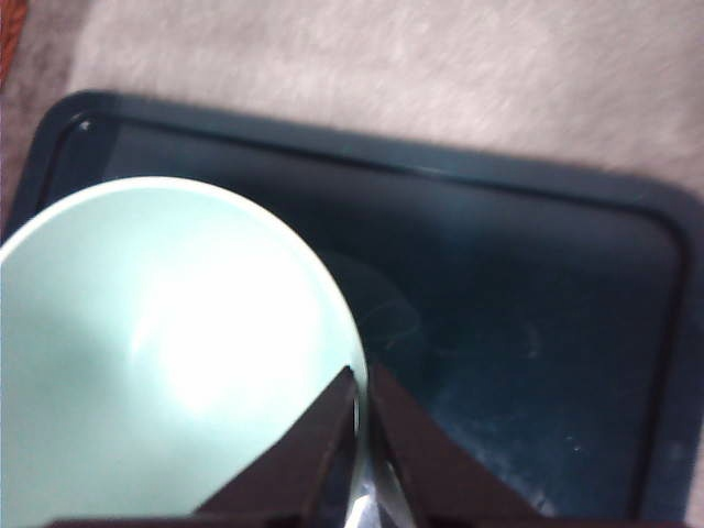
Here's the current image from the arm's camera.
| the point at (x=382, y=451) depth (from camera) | 9.7 centimetres. |
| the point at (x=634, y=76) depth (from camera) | 17.0 centimetres. |
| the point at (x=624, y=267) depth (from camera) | 16.0 centimetres. |
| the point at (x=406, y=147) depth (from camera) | 17.9 centimetres. |
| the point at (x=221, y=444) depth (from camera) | 17.3 centimetres. |
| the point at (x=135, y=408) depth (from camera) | 17.4 centimetres. |
